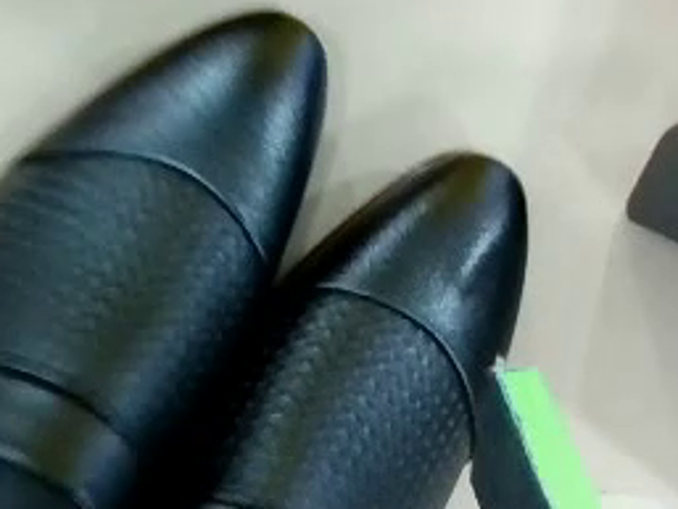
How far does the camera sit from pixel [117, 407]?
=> 0.228 metres.
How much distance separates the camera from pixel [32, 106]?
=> 0.295 metres.
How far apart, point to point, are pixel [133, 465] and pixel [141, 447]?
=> 0.005 metres.
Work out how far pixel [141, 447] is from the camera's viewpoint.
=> 0.229 metres.
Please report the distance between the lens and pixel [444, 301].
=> 0.279 metres.
